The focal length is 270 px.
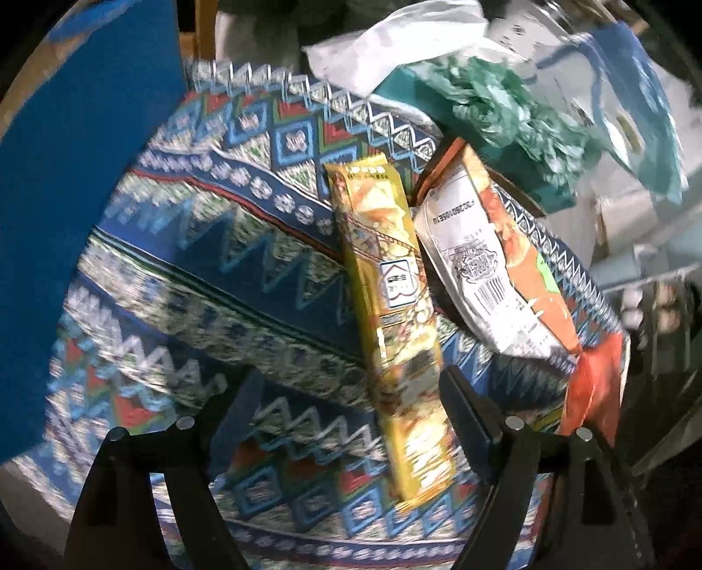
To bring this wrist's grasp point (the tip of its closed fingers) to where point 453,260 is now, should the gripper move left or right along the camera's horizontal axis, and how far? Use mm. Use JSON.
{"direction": "right", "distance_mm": 54}

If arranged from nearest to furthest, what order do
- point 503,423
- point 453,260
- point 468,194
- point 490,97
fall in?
1. point 503,423
2. point 468,194
3. point 453,260
4. point 490,97

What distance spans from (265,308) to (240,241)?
3.9 cm

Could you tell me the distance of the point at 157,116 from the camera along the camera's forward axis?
0.128 m

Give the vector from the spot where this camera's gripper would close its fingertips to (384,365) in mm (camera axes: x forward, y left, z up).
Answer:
(0, -18, 0)

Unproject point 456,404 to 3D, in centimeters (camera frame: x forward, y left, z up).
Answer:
(9.0, -4.0, -4.1)

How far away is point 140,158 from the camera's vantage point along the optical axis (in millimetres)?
135

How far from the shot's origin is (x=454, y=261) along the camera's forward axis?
13.1 centimetres

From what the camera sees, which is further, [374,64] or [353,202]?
[374,64]

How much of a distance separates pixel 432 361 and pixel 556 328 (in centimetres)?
8.2

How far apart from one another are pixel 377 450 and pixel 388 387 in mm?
59

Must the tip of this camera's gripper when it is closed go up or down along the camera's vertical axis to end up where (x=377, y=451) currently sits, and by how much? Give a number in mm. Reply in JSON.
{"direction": "down", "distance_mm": 67}

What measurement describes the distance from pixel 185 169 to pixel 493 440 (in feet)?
0.655

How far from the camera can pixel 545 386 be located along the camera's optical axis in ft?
0.697

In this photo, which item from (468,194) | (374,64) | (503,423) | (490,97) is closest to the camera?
(503,423)

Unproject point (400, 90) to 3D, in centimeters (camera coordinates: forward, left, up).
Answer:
(23.5, -5.8, 23.2)

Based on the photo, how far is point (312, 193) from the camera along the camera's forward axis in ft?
0.506

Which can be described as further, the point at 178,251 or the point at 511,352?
the point at 511,352

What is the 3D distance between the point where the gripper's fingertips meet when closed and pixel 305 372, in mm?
29

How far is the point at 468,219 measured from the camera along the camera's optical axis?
0.378ft

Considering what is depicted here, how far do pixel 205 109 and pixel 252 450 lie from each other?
9.33 inches

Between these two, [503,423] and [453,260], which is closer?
[503,423]

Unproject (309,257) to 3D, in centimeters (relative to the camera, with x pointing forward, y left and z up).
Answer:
(15.1, 2.3, 2.2)

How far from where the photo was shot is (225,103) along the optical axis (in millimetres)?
147

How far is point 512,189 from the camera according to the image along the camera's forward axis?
1.052 feet

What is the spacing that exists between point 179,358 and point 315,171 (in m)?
0.133

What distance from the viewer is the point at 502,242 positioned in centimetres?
12.1
